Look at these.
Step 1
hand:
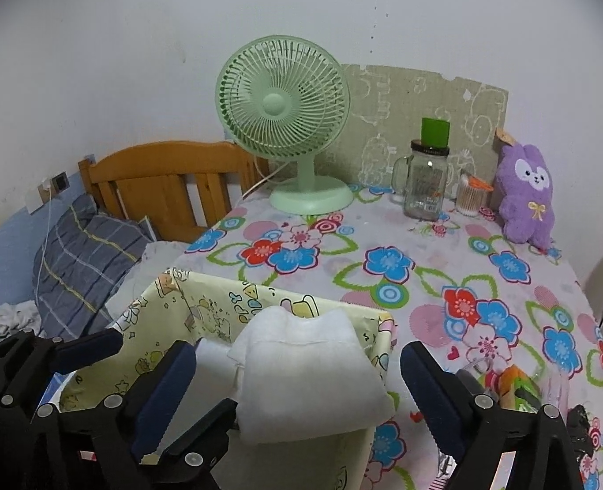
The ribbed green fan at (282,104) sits 360 mm from the camera.
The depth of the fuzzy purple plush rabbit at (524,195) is 379 mm.
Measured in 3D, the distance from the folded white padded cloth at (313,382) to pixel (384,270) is 269 mm.
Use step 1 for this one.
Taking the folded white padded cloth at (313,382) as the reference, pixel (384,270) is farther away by 244 mm.
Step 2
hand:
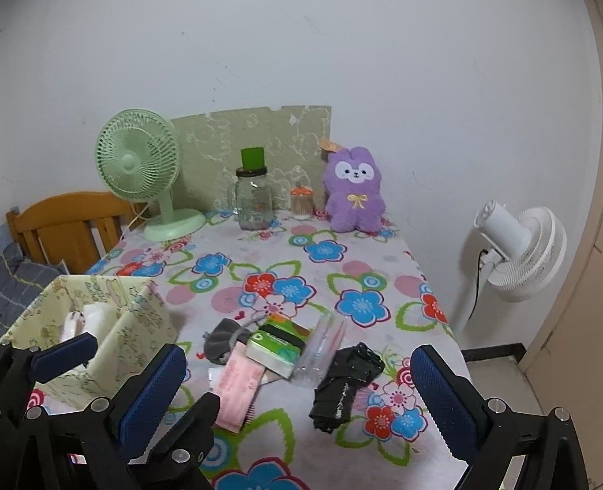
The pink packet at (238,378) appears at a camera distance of 246 mm.
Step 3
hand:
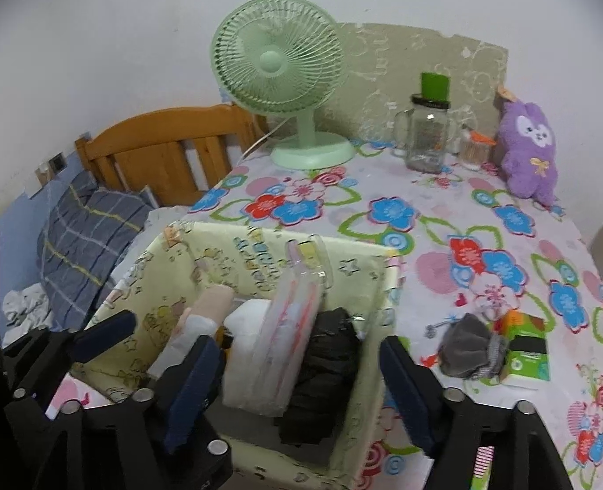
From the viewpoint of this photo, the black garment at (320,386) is 149 mm away.
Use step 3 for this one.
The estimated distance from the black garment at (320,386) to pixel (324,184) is 349 mm.
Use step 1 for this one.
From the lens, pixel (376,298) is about 317 mm away.
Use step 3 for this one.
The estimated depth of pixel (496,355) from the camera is 162 mm.
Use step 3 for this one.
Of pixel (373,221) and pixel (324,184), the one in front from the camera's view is pixel (373,221).
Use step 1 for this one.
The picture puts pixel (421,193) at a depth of 443 mm.
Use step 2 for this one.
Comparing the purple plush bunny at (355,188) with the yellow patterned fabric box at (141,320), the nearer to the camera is the yellow patterned fabric box.
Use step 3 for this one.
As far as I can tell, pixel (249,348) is 179 mm from the camera.
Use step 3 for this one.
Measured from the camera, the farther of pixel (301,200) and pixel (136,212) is pixel (136,212).
